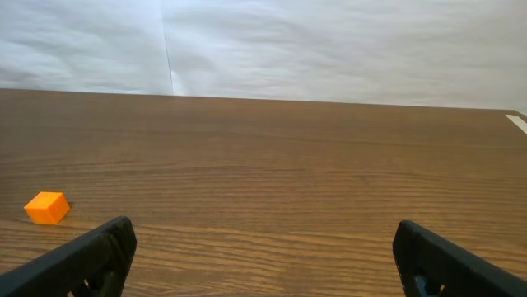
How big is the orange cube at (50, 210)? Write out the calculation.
Real span ≈ 3.8 cm
Edges: (37, 196), (59, 220)
Span in pixels = √((59 - 37)² + (220 - 196)²) = 33 px
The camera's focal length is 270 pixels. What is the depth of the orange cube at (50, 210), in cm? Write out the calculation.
Distance from the camera = focal length · real span / span in pixels = 270 · 3.8 / 33 = 31.1 cm
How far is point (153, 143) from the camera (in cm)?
45.8
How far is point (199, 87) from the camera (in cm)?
62.2
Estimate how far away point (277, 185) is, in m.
0.380
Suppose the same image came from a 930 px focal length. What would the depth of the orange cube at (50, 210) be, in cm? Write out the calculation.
Distance from the camera = focal length · real span / span in pixels = 930 · 3.8 / 33 = 107.1 cm
